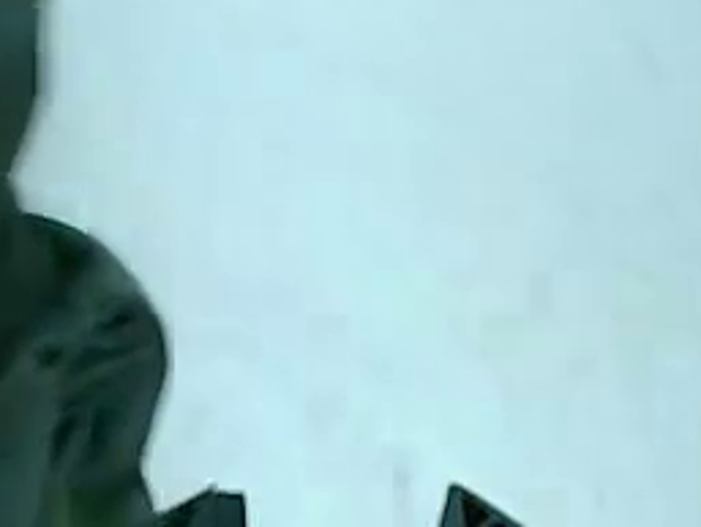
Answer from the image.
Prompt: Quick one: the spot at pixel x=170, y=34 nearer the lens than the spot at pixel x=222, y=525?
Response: nope

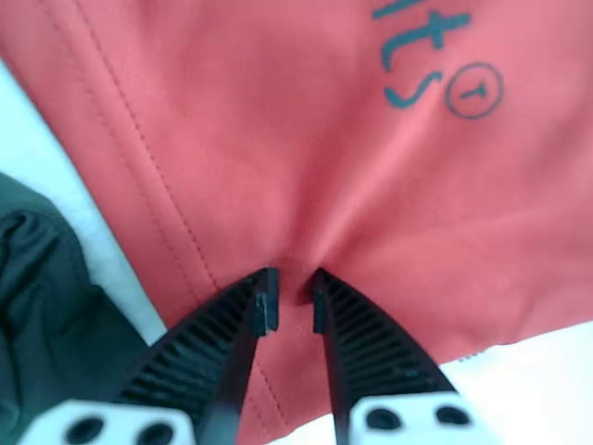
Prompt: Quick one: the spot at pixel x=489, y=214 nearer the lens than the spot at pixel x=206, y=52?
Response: nope

